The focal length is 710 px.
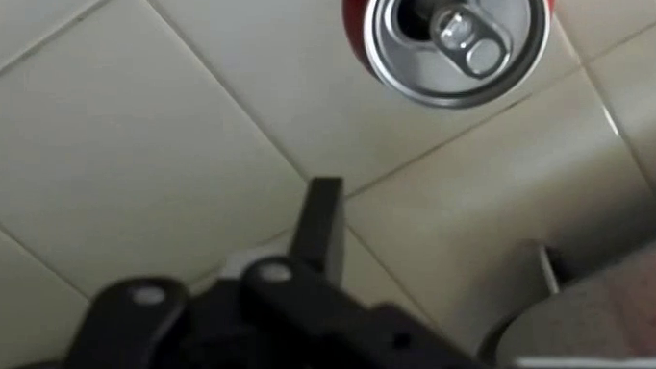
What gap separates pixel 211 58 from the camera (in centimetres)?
33.6

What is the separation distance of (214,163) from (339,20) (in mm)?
103

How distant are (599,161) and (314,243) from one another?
0.284 meters

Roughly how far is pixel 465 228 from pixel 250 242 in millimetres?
121

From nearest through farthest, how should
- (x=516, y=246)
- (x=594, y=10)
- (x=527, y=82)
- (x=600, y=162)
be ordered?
(x=594, y=10) → (x=527, y=82) → (x=600, y=162) → (x=516, y=246)

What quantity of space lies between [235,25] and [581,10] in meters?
0.162

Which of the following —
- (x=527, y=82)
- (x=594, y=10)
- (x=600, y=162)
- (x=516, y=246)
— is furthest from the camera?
(x=516, y=246)

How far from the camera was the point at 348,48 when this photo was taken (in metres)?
0.332

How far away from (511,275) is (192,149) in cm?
19.8

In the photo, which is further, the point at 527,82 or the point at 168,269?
the point at 168,269

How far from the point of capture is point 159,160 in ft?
1.220

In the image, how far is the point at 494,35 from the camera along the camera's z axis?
19.3cm

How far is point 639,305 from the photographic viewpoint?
330mm

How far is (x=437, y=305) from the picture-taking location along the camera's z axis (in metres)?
0.433

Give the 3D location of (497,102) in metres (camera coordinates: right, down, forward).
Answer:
(0.086, -0.042, 0.349)

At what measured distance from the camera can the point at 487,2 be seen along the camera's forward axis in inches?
7.64

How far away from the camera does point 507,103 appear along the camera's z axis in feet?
1.145

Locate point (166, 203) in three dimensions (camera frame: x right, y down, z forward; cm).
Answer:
(-8.5, 0.9, 38.8)

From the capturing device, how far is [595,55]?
0.332 meters

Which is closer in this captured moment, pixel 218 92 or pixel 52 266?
pixel 218 92

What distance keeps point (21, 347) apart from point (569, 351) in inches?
12.72

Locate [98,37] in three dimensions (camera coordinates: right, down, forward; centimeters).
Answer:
(-10.4, -6.8, 33.1)

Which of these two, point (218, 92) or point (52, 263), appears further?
point (52, 263)
